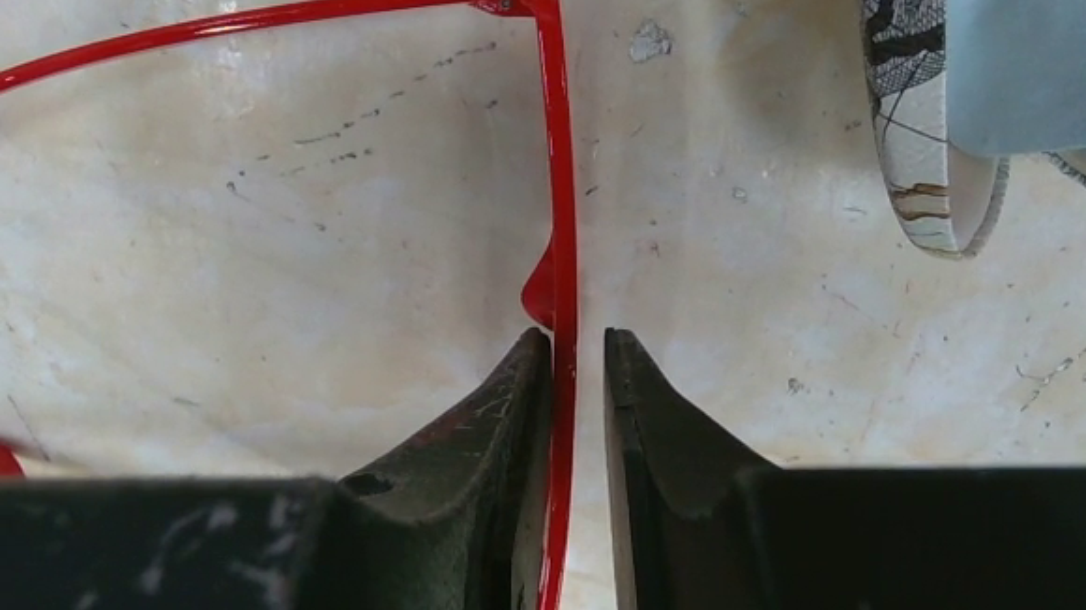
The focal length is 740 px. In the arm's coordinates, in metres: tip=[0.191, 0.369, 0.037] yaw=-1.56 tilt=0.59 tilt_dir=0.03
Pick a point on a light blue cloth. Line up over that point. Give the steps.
Light blue cloth: at (1071, 25)
Going straight down, the gripper lands at: (583, 304)
Gap right in the image ≈ 0.088 m
Gap up in the image ≈ 0.062 m
Image right, in the arm's axes = (cos(yaw), sin(yaw)) = (cos(-1.56), sin(-1.56)) = (0.011, -1.000)
Image up, in the arm's axes = (-sin(yaw), cos(yaw)) = (1.000, 0.011)
Move = gap right × image right + gap up × image up = 0.088 × (0.011, -1.000) + 0.062 × (1.000, 0.011) = (0.063, -0.087) m
Goal = tip + move = (0.191, 0.369) + (0.063, -0.087) = (0.254, 0.282) m
Distance to move = √(0.063² + (-0.087)²) = 0.107 m
Lined up before moving (within 0.02 m)? 0.107 ≥ 0.02, so no
